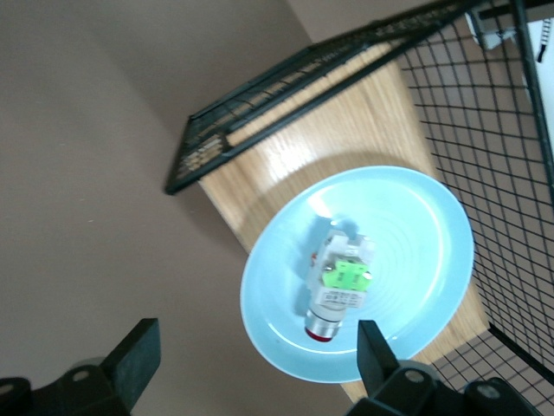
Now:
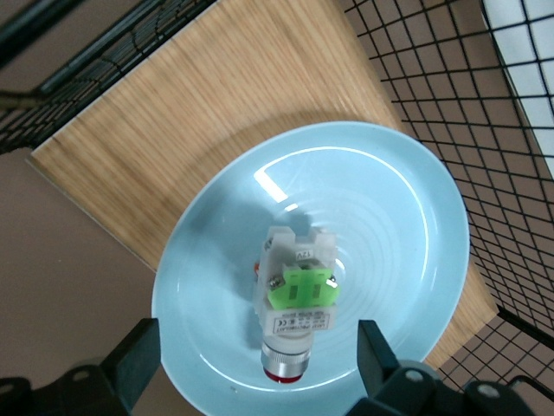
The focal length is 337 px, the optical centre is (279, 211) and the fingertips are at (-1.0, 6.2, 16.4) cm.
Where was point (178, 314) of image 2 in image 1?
[256, 280]
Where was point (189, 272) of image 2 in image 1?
[267, 252]
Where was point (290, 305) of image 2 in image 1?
[336, 286]
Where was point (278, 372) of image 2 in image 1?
[316, 331]
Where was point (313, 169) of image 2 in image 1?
[367, 194]
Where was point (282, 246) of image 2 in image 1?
[338, 244]
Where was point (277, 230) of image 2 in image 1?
[336, 232]
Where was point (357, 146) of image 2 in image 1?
[401, 183]
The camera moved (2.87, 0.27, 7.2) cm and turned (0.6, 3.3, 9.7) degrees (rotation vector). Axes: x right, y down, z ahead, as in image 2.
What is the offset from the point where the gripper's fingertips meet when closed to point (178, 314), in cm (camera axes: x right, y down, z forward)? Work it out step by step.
In image 1: (256, 280)
Lens distortion: small
Corrected for the turn = (256, 280) rotated by (-0.6, -3.3, -9.7) degrees = (249, 289)
Shift in x = 249 - 178 = 71 px
Pixels from centre = 249 - 279 = -30 px
Depth = (focal length * move right - pixels from centre * move ahead) / shift = (337 * 2.87 - (-30) * 7.2) / 71 = (967.19 - (-216)) / 71 = 1183.19 / 71 = 16.7 cm
Right of the camera = (x - centre x) * depth / focal length = (178 - 279) * 16.7 / 337 = -5.0 cm
Down from the camera = (y - centre y) * depth / focal length = (314 - 211) * 16.7 / 337 = 5.1 cm
Offset = (right, down, depth) - fingertips = (-5.0, 5.1, 16.7) - (-1.0, 6.2, 16.4) = (-4.0, -1.1, 0.3) cm
Between the fingers? maybe
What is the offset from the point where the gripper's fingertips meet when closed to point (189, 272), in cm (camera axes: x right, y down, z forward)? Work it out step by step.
In image 1: (267, 252)
Lens distortion: small
Corrected for the turn = (267, 252) rotated by (-0.6, -3.3, -9.7) degrees = (255, 259)
Shift in x = 255 - 189 = 66 px
Pixels from centre = 255 - 279 = -24 px
Depth = (focal length * move right - pixels from centre * move ahead) / shift = (337 * 2.87 - (-24) * 7.2) / 66 = (967.19 - (-172.8)) / 66 = 1139.99 / 66 = 17.3 cm
Right of the camera = (x - centre x) * depth / focal length = (189 - 279) * 17.3 / 337 = -4.6 cm
Down from the camera = (y - centre y) * depth / focal length = (272 - 211) * 17.3 / 337 = 3.1 cm
Offset = (right, down, depth) - fingertips = (-4.6, 3.1, 17.3) - (-1.0, 6.2, 16.4) = (-3.6, -3.1, 0.9) cm
Between the fingers? no
